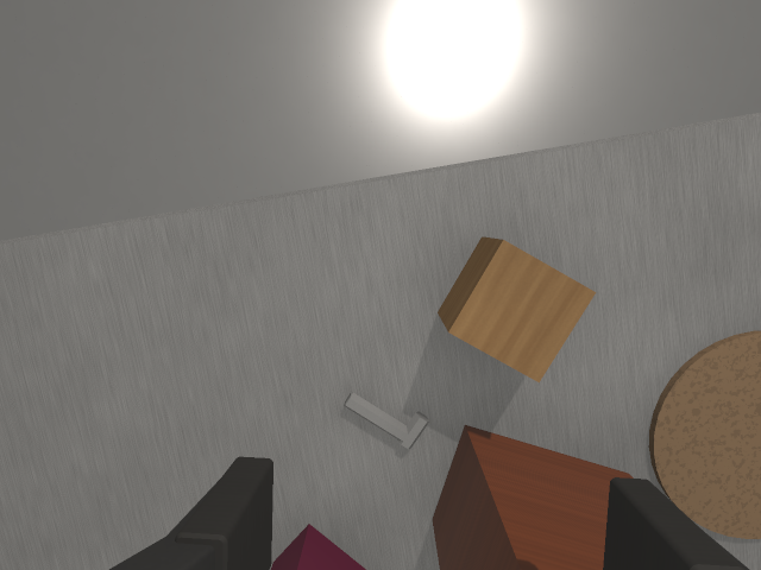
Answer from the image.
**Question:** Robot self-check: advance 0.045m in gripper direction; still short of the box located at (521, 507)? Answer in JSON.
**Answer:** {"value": true}

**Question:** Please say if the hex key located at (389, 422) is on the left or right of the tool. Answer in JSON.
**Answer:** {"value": "left"}

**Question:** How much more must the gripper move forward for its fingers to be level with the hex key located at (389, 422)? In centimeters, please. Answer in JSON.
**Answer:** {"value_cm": 11}

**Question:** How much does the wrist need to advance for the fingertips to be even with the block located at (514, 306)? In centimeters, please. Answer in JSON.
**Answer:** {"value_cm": 8}

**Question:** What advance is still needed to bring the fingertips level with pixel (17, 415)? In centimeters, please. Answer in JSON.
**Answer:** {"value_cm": 12}

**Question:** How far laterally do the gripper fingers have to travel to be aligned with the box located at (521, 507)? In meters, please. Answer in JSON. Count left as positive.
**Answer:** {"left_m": -0.03}

